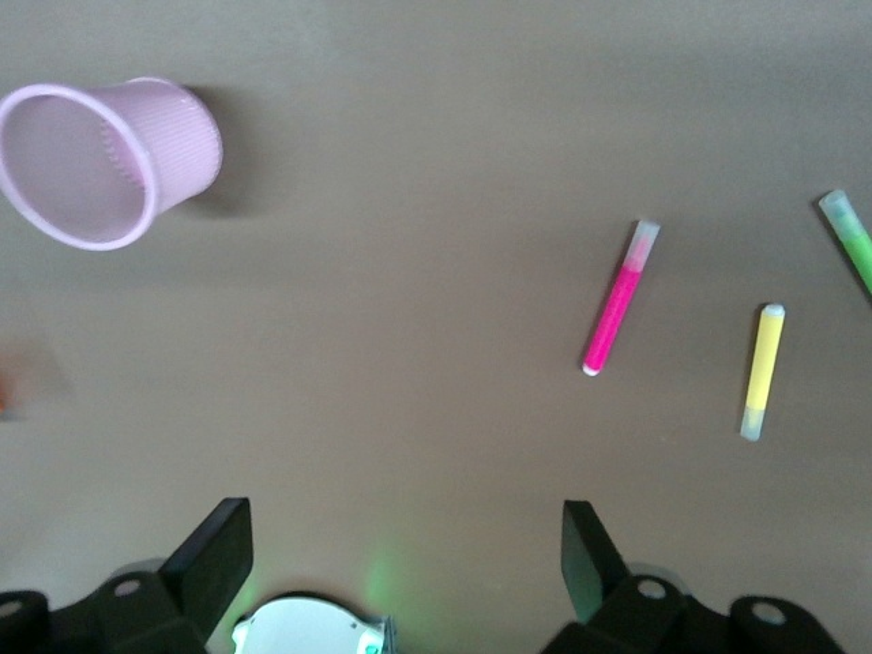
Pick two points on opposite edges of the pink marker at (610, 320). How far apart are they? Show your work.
True span ≈ 13.3 cm
Edges: (589, 375), (650, 222)
Apparent span = √((650 − 589)² + (375 − 222)²) = 165 px
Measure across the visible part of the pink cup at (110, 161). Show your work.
True span ≈ 9.1 cm
Edges: (105, 87), (116, 249)
Apparent span = √((116 − 105)² + (249 − 87)²) = 162 px
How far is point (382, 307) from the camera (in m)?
0.433
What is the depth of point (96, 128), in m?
0.354
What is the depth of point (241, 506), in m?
0.147
